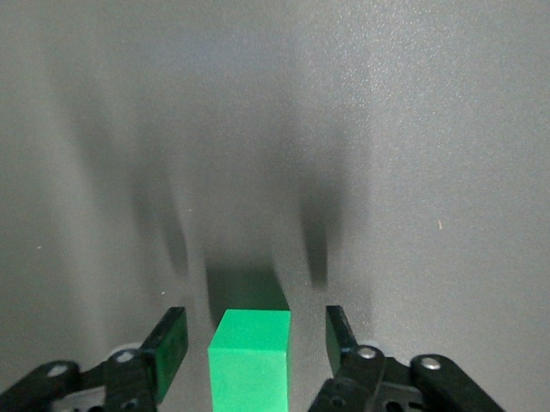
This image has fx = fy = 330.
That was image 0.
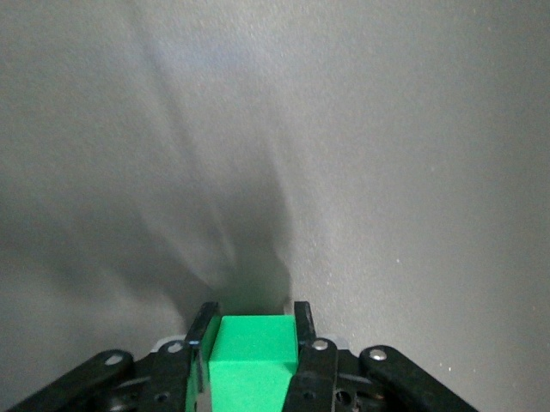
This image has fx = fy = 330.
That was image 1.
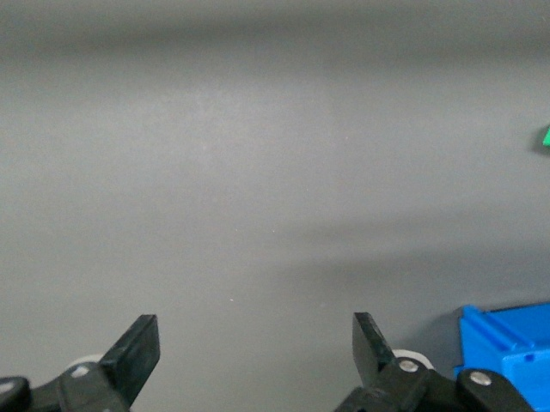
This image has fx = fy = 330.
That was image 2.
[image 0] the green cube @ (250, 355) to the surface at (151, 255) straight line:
73 mm
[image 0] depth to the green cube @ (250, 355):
138 mm
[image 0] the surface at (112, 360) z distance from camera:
111 mm
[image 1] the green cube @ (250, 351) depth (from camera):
128 mm
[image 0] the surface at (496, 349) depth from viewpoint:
167 mm
